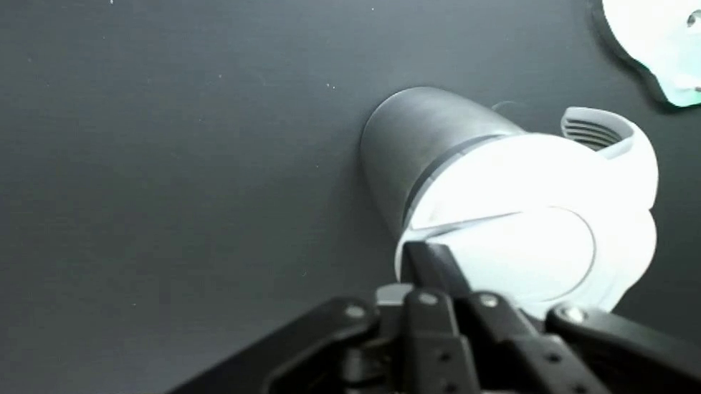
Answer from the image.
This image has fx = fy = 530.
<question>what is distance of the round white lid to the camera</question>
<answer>About 187 millimetres</answer>
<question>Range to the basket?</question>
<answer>No basket visible</answer>
